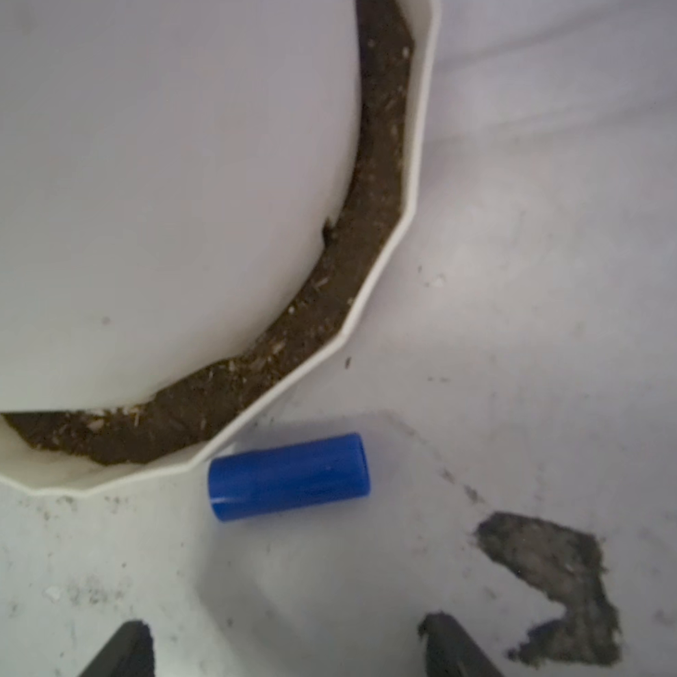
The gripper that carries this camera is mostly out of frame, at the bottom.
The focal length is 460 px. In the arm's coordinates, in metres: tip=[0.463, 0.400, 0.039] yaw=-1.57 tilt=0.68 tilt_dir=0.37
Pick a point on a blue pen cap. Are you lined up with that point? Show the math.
Blue pen cap: at (287, 476)
Going straight down, the gripper lands at: (292, 621)
Offset right in the image: about 0.003 m
Offset up in the image: about 0.031 m
Image right, in the arm's axes = (cos(yaw), sin(yaw)) = (cos(-1.57), sin(-1.57)) = (0.001, -1.000)
Image up, in the arm's axes = (-sin(yaw), cos(yaw)) = (1.000, 0.001)
Move = offset right * image right + offset up * image up = 0.003 * (0.001, -1.000) + 0.031 * (1.000, 0.001) = (0.031, -0.003) m
New position = tip + move = (0.463, 0.400) + (0.031, -0.003) = (0.494, 0.397) m
Length of the move = sqrt(0.031^2 + (-0.003)^2) = 0.031 m
Lined up (within 0.02 m)? 0.031 >= 0.02, so no
